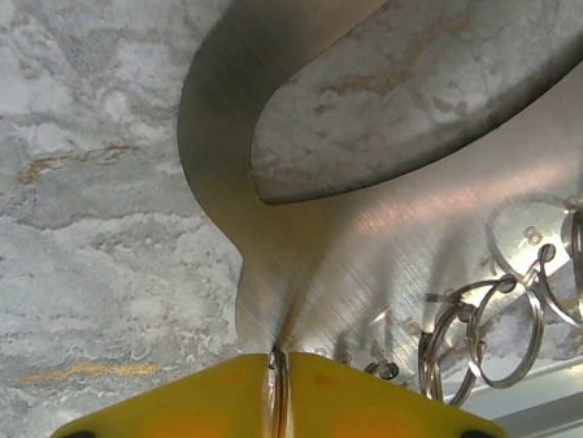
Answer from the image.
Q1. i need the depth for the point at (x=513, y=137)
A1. Approximately 10.0 cm.

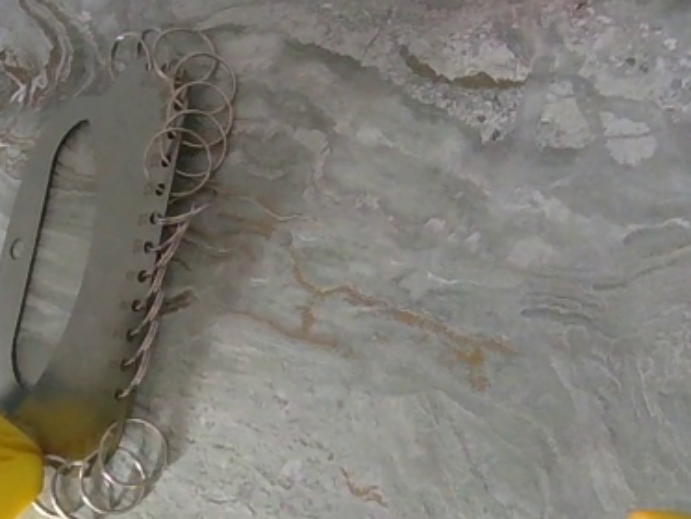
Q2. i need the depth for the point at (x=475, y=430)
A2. Approximately 19.9 cm.

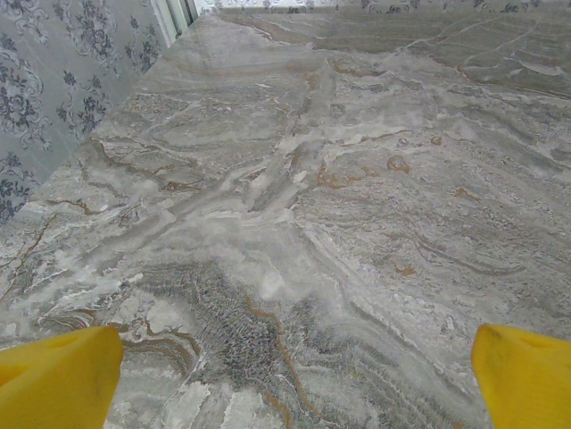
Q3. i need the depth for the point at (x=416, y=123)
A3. Approximately 23.9 cm.

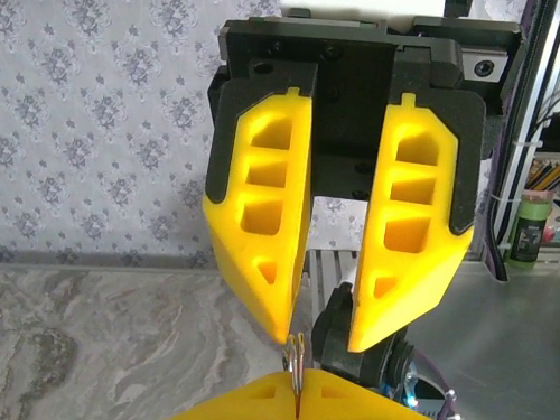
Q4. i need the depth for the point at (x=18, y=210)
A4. Approximately 74.1 cm.

